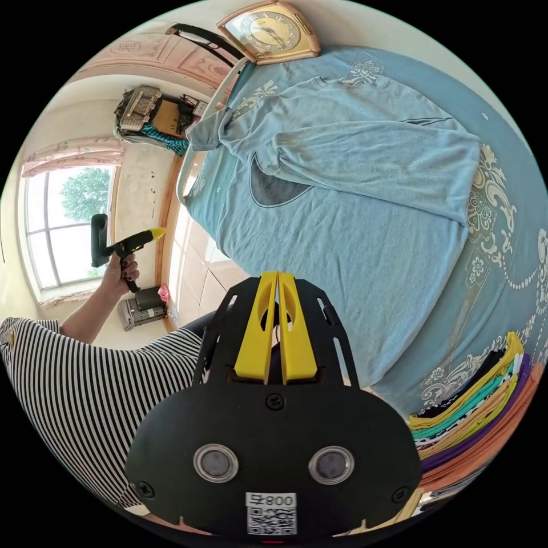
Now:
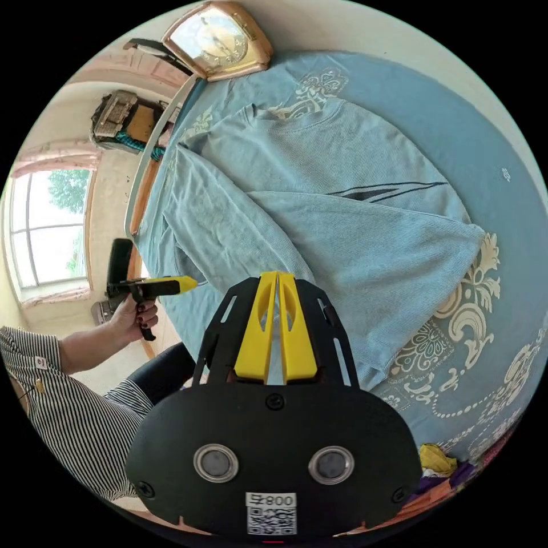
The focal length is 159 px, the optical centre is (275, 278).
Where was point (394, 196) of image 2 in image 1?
[430, 123]
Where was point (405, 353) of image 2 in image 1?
[471, 214]
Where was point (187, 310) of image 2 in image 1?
[270, 233]
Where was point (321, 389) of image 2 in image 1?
on the gripper
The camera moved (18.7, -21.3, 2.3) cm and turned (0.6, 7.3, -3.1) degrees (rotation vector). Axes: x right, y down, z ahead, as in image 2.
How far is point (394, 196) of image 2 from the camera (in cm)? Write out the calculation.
In image 1: (430, 123)
Lens distortion: too large to triangulate
Estimated depth ≈ 15.1 cm
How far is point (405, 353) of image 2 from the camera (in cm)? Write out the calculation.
In image 1: (471, 214)
Lens distortion: too large to triangulate
Estimated depth ≈ 16.8 cm
